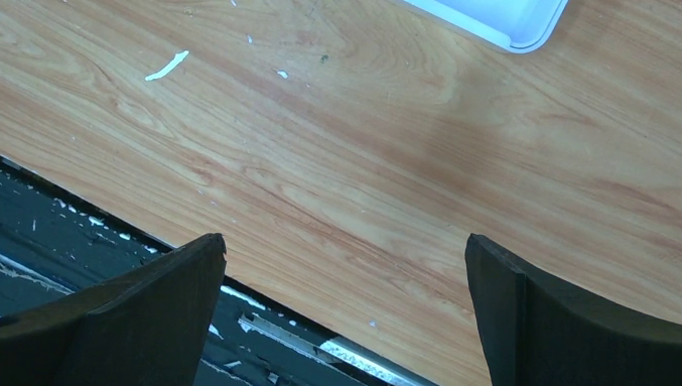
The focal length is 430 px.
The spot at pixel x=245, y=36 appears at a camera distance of 0.243 metres.
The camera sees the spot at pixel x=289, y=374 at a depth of 0.308 metres.
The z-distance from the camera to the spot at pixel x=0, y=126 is 0.297 metres.
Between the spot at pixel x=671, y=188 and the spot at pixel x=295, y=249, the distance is 0.213 metres.
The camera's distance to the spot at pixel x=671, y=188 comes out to 0.217 metres.
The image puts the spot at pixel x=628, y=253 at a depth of 0.231 metres.
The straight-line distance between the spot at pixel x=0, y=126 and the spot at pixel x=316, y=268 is 0.233 metres.
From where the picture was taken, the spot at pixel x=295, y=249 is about 0.276 metres away.
